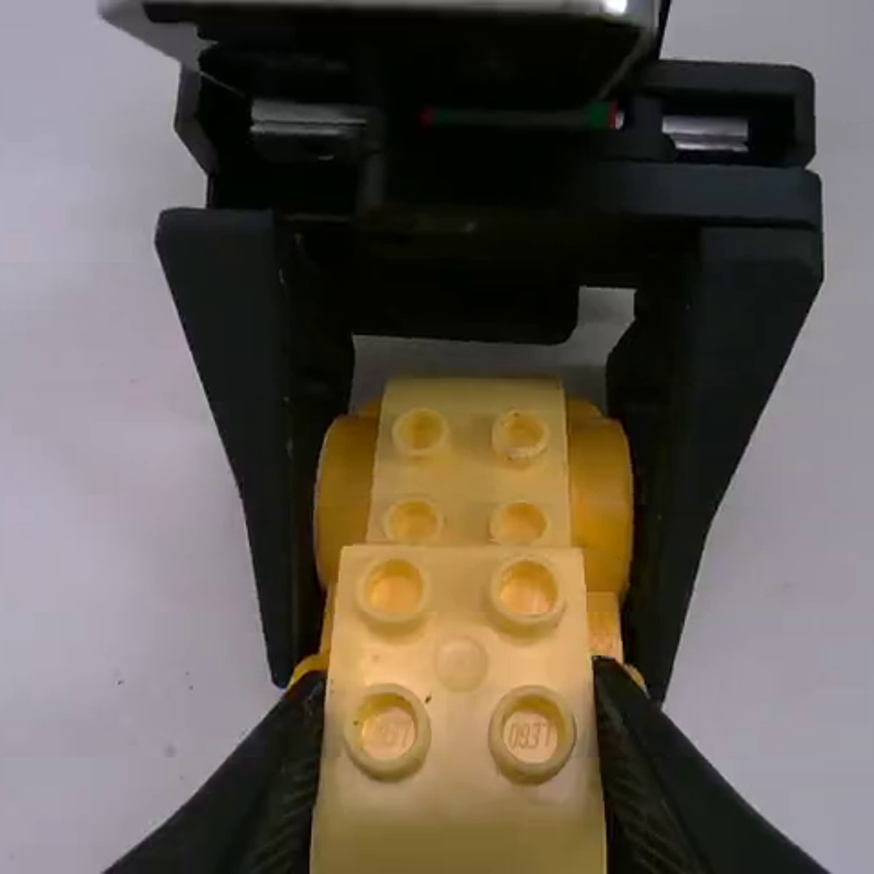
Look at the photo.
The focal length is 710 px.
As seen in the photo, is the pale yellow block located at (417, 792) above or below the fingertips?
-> below
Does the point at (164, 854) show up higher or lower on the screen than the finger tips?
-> lower
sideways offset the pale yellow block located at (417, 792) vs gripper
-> left: 0.5 centimetres
